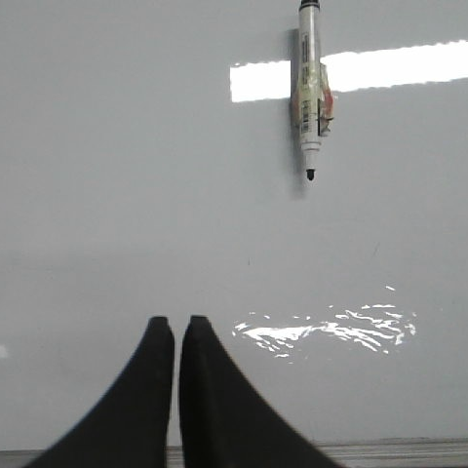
**Question:** To get the tool pointing straight at the marker, which way do I go and by how much?
**Answer:** Right by 9.9 centimeters and up by 2.7 centimeters.

**Question:** In this picture, how far from the camera is the marker?
**Answer:** About 34.2 centimeters.

